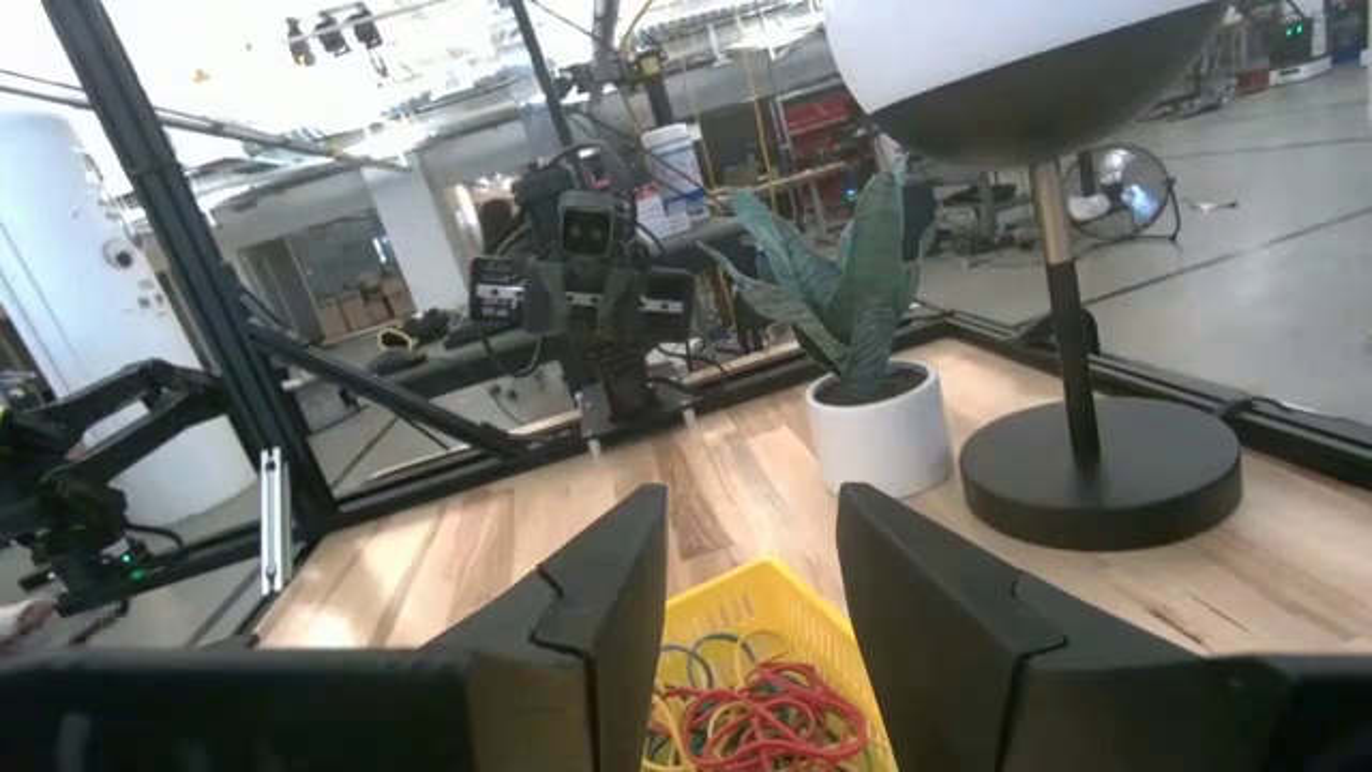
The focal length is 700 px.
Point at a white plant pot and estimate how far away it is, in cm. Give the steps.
Location: (884, 447)
Opposite edges: (815, 444), (944, 422)
Apparent size = √((944 - 815)² + (444 - 422)²) = 131 px
True size ≈ 9.1 cm
Distance = focal length · true size / apparent size = 700 · 9.1 / 131 = 48.6 cm
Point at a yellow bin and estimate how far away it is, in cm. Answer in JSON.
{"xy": [759, 599], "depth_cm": 35.6}
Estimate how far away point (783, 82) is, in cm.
404.8
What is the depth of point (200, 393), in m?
0.85
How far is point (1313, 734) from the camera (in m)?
0.04
